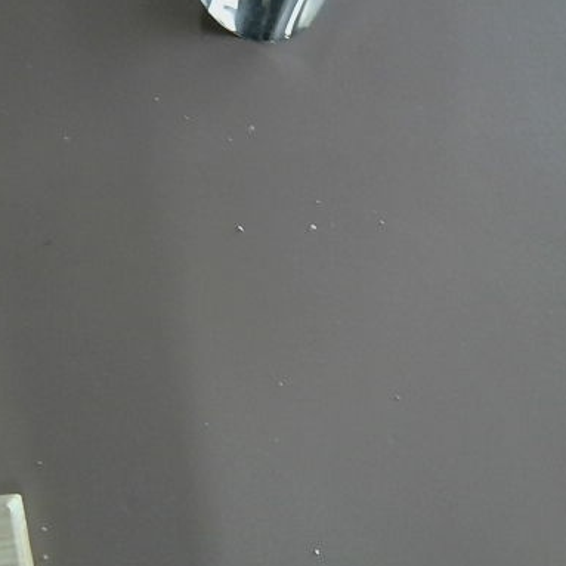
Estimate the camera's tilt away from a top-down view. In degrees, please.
4 degrees

